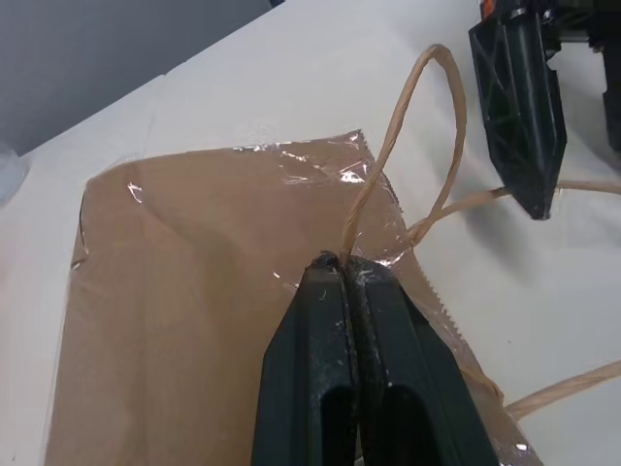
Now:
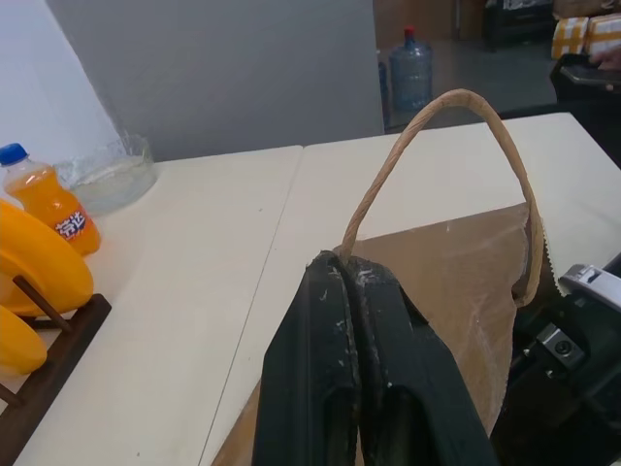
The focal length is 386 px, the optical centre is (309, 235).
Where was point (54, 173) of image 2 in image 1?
out of view
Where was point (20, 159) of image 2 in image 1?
out of view
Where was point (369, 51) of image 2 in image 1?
out of view
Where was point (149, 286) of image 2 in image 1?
[27, 281]
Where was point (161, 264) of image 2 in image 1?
[37, 254]
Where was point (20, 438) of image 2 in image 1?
out of view
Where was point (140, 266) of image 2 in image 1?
[17, 265]
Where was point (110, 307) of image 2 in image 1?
out of view
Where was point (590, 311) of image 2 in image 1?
moved
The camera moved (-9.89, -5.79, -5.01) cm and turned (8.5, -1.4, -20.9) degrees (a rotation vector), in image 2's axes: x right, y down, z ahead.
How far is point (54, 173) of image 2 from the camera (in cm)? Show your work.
Same point in image 1: out of view, so can't triangulate
Depth ≈ 45.1 cm
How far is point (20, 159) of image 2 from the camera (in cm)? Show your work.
Same point in image 1: out of view, so can't triangulate
Depth ≈ 42.1 cm
